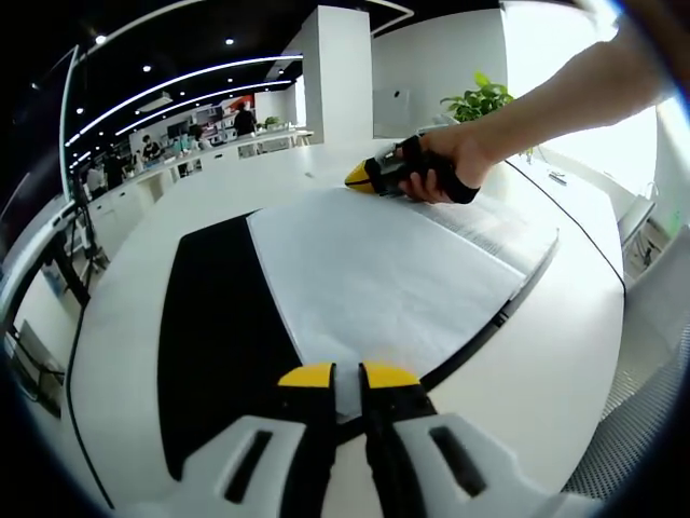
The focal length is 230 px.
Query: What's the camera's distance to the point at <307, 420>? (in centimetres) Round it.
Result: about 6 centimetres
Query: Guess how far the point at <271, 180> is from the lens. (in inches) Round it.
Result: about 18 inches
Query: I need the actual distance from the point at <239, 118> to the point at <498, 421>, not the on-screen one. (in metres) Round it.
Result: about 4.88 metres
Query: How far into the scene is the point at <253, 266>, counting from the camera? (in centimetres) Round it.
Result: about 21 centimetres
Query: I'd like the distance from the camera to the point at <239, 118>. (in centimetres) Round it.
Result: about 341 centimetres
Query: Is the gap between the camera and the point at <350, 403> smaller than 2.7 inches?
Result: nope
